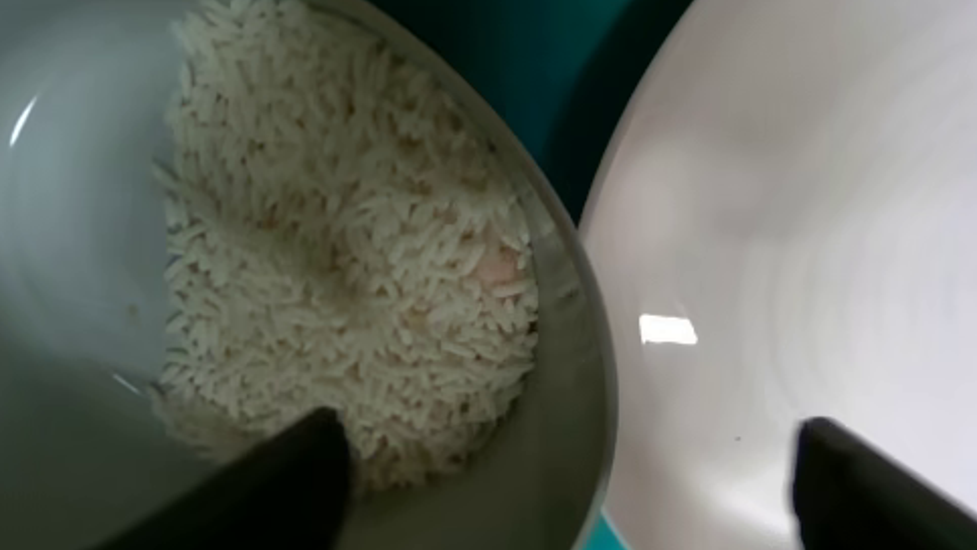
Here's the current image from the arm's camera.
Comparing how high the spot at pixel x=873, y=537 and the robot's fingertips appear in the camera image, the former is lower.
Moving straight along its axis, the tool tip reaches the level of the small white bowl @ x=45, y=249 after 2.9 cm.
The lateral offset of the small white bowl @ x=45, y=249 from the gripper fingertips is 9.2 cm to the left.
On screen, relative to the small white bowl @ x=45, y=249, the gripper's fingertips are lower.
